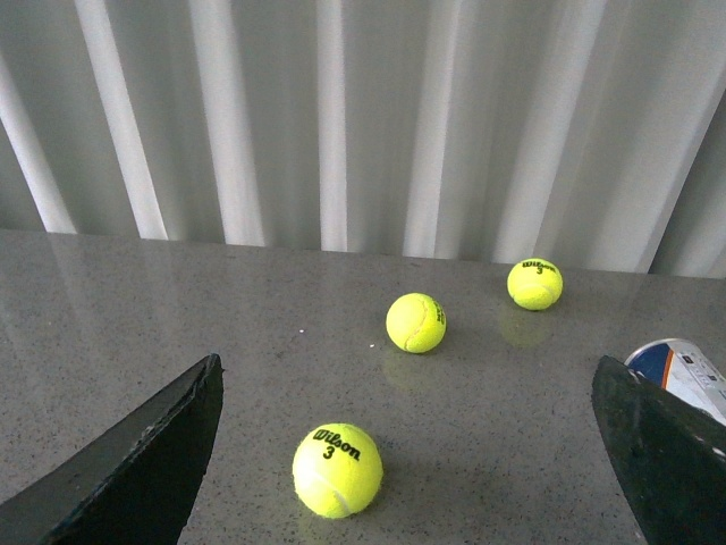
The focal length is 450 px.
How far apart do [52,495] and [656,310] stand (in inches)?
28.41

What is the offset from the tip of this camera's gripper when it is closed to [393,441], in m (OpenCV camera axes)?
(0.019, 0.126, 0.310)

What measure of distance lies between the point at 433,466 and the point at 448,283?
0.315 metres

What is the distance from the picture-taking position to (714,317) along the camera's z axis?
2.026ft

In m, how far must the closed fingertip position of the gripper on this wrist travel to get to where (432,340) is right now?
0.402

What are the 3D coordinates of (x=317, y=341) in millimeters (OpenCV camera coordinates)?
(-53, 72, 526)

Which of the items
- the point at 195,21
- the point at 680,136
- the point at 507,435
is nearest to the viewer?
the point at 507,435

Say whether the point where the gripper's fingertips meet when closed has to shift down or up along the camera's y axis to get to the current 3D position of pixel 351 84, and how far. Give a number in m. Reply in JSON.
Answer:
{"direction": "up", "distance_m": 0.269}

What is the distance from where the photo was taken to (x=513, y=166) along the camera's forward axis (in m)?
0.639

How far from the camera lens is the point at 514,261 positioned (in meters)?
0.712

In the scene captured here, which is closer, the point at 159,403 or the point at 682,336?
the point at 159,403

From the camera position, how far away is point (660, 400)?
8.2 centimetres

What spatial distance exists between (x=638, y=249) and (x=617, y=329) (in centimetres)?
17.9

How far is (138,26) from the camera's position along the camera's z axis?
563mm

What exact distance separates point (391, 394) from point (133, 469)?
0.407 m

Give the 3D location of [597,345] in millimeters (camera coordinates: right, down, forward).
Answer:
(286, 81, 548)

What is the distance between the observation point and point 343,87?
1.880 feet

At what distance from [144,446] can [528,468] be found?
1.294 ft

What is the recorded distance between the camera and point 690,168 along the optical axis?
609 millimetres

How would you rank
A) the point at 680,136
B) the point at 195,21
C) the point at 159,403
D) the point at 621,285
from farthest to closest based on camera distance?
the point at 621,285 → the point at 680,136 → the point at 195,21 → the point at 159,403

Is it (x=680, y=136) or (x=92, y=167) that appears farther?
(x=92, y=167)

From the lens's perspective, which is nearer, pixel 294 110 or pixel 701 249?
pixel 294 110

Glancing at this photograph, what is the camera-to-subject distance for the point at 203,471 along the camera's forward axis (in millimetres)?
91

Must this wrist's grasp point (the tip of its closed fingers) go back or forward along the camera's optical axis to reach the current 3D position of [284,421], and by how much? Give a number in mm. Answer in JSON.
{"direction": "forward", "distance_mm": 321}

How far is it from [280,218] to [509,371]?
1.347ft

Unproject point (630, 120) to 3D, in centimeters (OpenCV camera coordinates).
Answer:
(35.7, -21.1, 59.8)

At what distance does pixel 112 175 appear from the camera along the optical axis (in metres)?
0.696
